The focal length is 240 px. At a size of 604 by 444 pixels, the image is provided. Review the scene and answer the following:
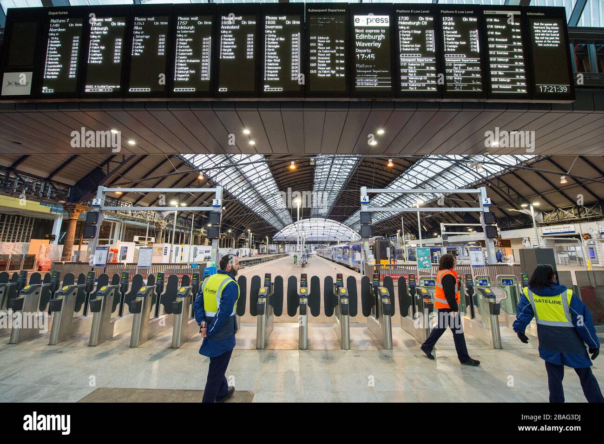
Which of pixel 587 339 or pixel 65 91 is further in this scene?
pixel 65 91

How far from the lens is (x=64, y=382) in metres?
3.06

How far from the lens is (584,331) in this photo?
234cm

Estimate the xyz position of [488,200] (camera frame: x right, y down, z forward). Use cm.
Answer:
(643, -75, 823)

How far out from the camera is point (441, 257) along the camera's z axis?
3906mm

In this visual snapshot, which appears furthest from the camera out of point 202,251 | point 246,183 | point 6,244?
point 246,183

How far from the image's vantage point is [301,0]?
18.4ft

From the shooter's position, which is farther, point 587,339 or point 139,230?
point 139,230

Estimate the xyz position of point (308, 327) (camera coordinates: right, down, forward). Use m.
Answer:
(0.15, 2.57, 5.79)

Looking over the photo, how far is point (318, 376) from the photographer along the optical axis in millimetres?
3256

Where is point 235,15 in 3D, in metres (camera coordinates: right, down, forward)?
(-1.15, -3.59, 4.15)

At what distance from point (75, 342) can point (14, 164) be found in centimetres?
1715

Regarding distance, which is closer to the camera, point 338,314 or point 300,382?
point 300,382

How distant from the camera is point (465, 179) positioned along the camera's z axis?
26406mm

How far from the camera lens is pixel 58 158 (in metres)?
14.8

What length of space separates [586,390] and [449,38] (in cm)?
509

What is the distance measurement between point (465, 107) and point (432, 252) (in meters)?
33.0

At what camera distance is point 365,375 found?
3.28m

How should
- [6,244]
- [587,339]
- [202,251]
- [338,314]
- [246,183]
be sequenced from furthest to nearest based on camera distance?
[246,183], [202,251], [6,244], [338,314], [587,339]

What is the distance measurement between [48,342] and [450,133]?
8.78m

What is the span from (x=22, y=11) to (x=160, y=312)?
7.50 metres

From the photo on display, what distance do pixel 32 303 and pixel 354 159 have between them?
24889 mm

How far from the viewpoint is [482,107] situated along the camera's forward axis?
13.1 feet
